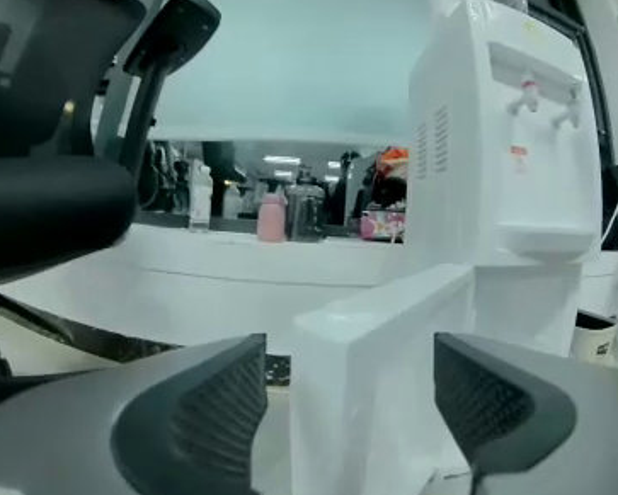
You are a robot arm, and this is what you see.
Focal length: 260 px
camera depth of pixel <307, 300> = 63.5 centimetres
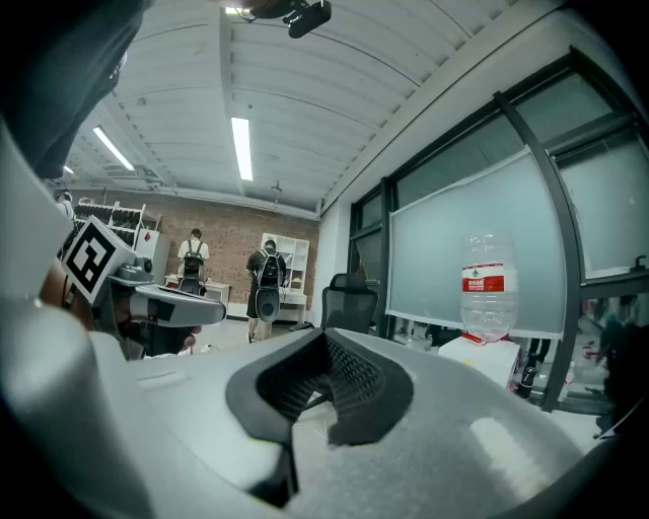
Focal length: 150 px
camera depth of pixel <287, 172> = 240.8 centimetres
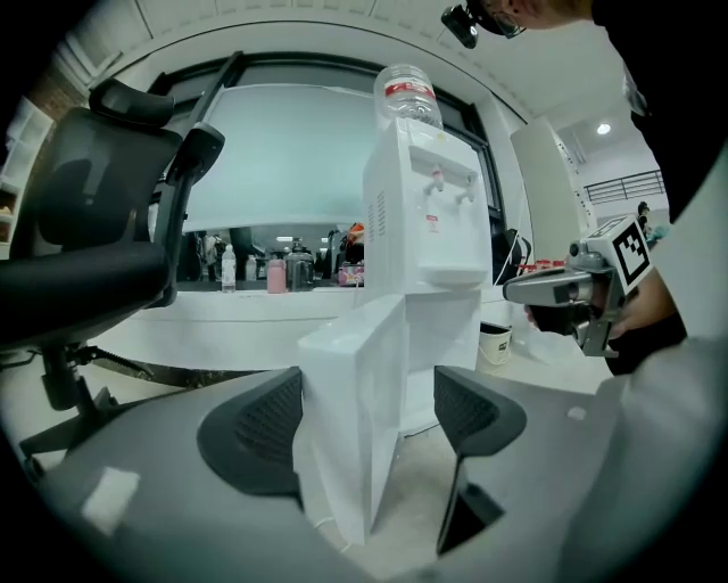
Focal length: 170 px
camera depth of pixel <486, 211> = 41.2 centimetres
